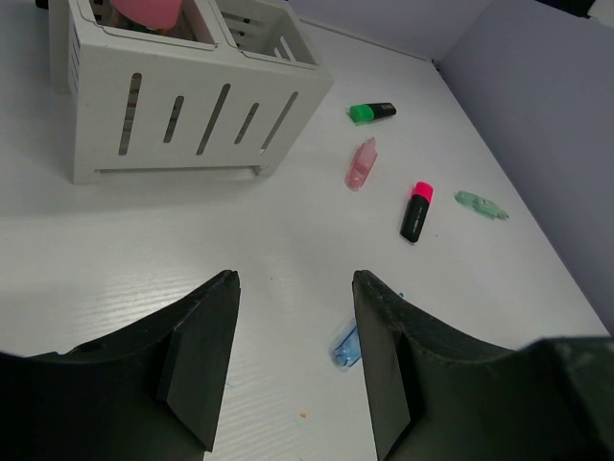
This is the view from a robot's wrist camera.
> What distance is the spot at pixel (400, 394) from the camera at?
0.075m
> Estimate the extra distance from the camera to the spot at pixel (586, 276) compared with the spot at pixel (324, 75).
0.366m
> Please report the distance between the lens and the spot at pixel (119, 51).
0.213m
> So how far away from us is the spot at pixel (185, 287) in this picture?
0.294m
> The spot at pixel (203, 236) and the spot at pixel (566, 207): which is further from the camera?
the spot at pixel (566, 207)
> For the log: distance between the spot at pixel (203, 236) and the spot at pixel (185, 287)?
0.051m
> Kindly provide the distance between the spot at pixel (119, 51) and the spot at pixel (586, 276).
0.787m
